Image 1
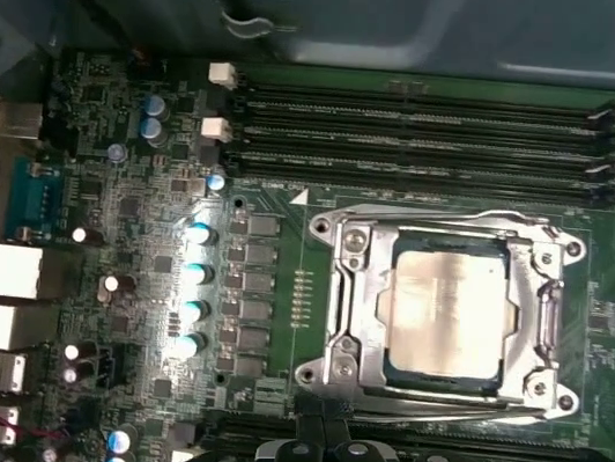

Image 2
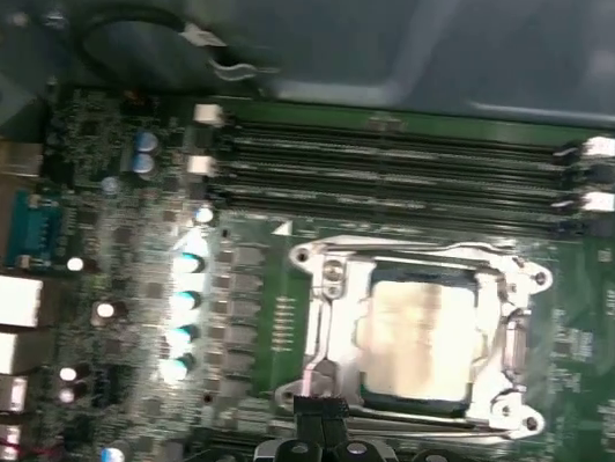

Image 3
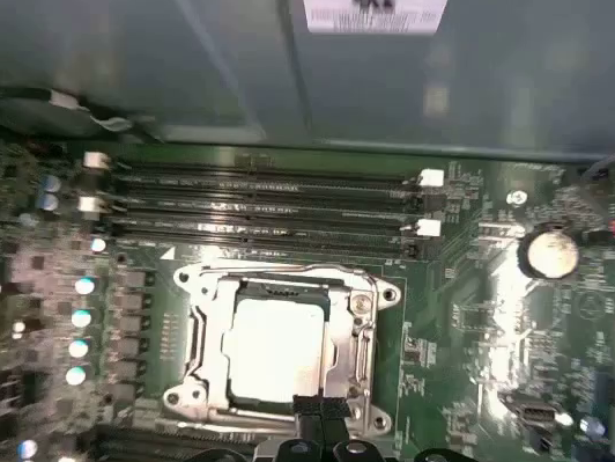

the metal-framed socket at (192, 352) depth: 20.6cm
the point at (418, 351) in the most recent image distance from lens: 20.2cm
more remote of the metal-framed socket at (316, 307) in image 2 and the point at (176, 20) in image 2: the metal-framed socket at (316, 307) in image 2
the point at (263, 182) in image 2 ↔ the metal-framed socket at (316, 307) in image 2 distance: 5.5cm
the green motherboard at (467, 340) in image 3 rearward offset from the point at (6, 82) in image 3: 3.9cm
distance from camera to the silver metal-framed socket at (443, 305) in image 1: 16.5cm
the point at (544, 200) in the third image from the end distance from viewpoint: 17.5cm
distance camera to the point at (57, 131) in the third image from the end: 16.6cm
